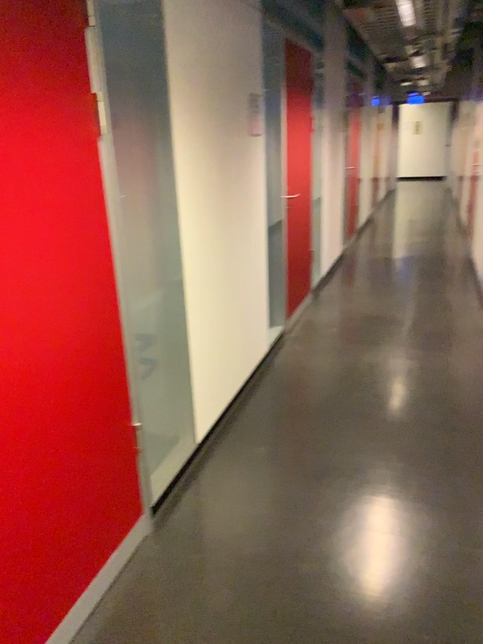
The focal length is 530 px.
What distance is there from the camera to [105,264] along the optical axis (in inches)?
70.6

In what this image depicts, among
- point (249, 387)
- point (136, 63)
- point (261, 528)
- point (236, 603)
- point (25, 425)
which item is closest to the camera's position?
point (25, 425)

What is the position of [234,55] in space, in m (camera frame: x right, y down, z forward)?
(-0.03, -1.39, 2.85)

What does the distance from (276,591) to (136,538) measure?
589 millimetres

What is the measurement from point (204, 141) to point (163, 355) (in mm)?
1022

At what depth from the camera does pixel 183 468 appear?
250cm

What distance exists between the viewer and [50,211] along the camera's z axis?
1.49m

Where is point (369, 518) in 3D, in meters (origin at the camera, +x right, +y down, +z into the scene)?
(0.52, 0.82, 2.15)

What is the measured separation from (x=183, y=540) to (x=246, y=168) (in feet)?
6.89

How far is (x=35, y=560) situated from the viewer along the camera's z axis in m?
1.53

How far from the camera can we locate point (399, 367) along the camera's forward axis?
11.5ft

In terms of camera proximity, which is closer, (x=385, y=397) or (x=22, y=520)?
(x=22, y=520)

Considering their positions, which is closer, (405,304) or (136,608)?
(136,608)

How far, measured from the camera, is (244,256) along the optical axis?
127 inches

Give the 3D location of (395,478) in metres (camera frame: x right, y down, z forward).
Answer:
(0.69, 0.73, 2.40)

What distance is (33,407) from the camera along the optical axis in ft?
4.85

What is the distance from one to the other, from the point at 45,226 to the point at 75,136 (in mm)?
309

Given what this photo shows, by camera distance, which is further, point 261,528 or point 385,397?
point 385,397

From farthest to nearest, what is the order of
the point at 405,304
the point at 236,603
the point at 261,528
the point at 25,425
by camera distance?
the point at 405,304 → the point at 261,528 → the point at 236,603 → the point at 25,425

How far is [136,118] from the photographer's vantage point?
6.64ft

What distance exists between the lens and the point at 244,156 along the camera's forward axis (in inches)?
123

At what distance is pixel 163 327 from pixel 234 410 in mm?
904

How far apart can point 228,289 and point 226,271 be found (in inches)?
4.3
